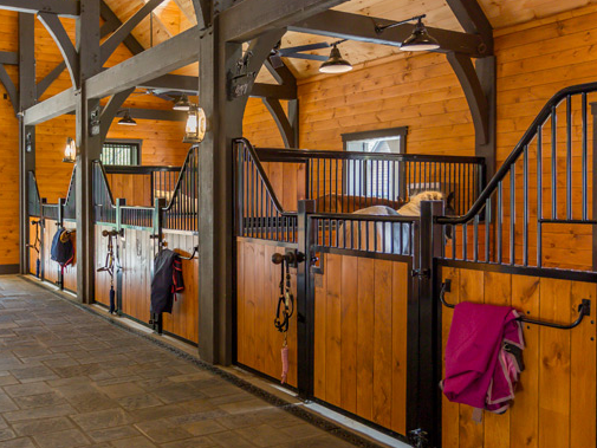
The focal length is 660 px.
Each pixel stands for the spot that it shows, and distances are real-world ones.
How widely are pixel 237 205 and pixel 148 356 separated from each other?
4.15 feet

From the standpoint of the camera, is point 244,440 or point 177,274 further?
point 177,274

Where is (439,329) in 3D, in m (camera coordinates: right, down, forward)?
(0.59, 0.44, 2.83)

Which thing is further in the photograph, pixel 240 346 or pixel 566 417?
pixel 240 346

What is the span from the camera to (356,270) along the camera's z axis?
10.6 ft

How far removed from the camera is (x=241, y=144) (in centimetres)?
440

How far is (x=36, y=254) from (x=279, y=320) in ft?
21.4

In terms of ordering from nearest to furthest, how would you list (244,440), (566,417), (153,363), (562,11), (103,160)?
1. (566,417)
2. (244,440)
3. (153,363)
4. (562,11)
5. (103,160)

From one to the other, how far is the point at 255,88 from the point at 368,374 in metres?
6.82

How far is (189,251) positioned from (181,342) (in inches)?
28.4

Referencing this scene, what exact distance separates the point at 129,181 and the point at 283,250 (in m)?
5.03

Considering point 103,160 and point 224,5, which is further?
point 103,160

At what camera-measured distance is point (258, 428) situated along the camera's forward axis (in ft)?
10.5

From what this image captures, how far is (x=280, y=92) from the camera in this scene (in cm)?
959

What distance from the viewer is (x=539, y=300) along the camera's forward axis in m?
2.45

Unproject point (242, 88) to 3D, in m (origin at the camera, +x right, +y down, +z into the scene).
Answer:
(-0.37, -0.91, 4.38)

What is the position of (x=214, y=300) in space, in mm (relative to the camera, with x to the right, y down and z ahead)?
(-572, 521, 4441)

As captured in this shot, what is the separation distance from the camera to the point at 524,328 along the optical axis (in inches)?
98.5

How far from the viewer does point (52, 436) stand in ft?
9.90

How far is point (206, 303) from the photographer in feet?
14.8

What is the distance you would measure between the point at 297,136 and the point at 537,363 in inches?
299

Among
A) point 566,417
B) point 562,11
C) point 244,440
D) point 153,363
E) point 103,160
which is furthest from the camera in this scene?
point 103,160

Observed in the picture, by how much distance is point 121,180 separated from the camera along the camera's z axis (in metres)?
8.36
